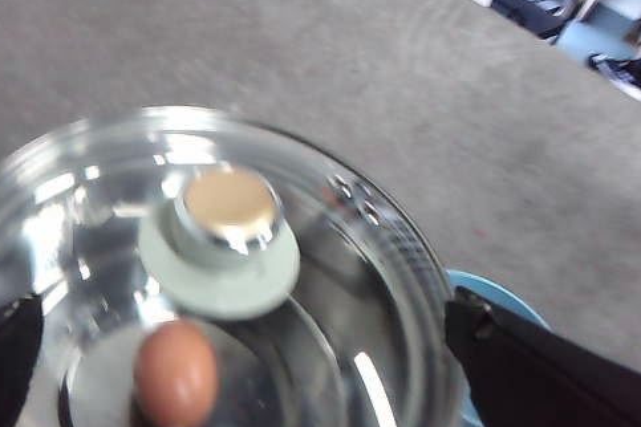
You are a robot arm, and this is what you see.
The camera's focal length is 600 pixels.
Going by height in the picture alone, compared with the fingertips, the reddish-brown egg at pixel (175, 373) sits lower.
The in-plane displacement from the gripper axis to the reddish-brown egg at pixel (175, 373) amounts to 3.6 centimetres left and 12.3 centimetres down.
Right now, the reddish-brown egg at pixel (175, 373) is 18.9 centimetres from the gripper tips.
